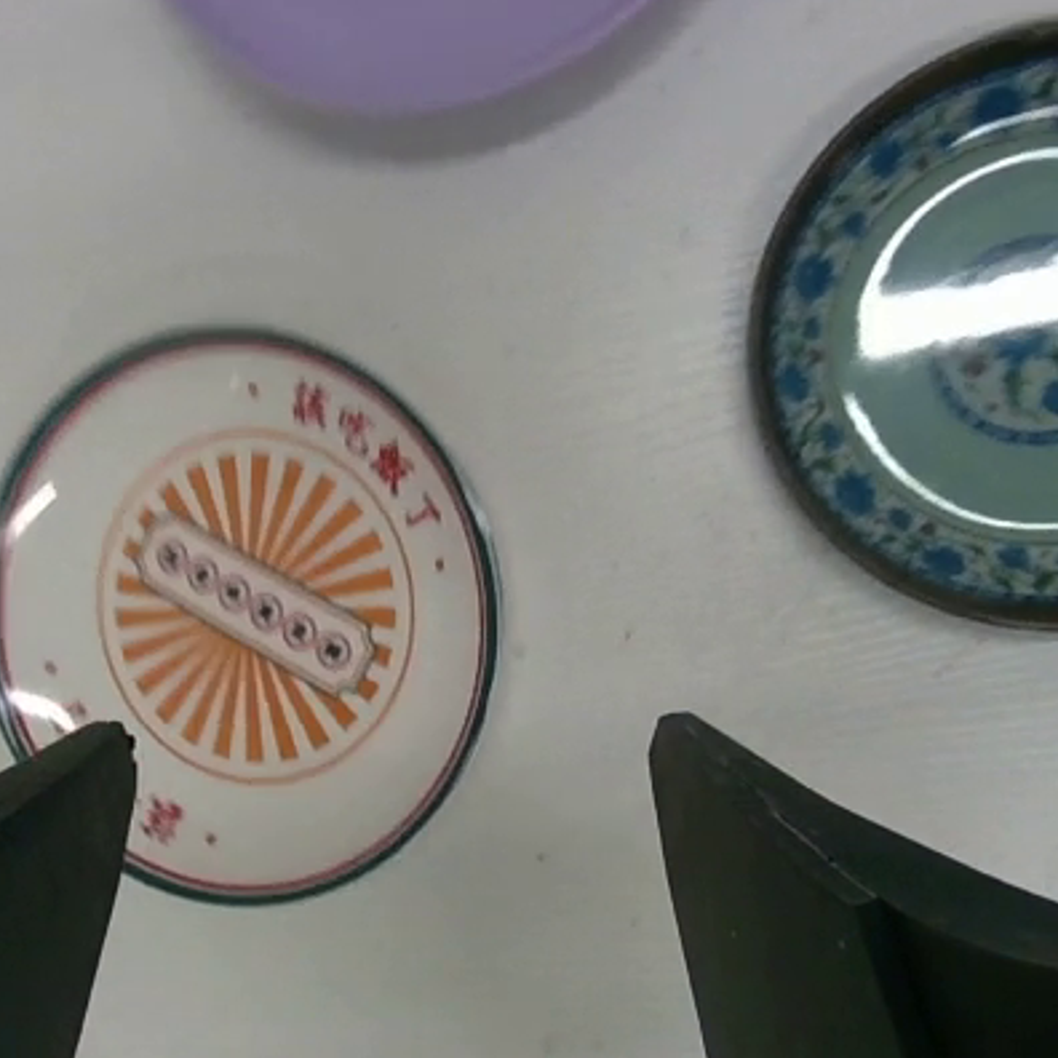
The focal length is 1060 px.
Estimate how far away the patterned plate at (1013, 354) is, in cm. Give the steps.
True size ≈ 14.7 cm
Edge pixels: (1013, 33), (1013, 621)
Apparent size = 621 - 33 = 588 px
Depth = focal length × true size / apparent size = 1060 × 14.7 / 588 = 26.5 cm
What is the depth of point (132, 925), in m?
0.368
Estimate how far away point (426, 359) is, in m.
0.325
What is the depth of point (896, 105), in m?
0.269
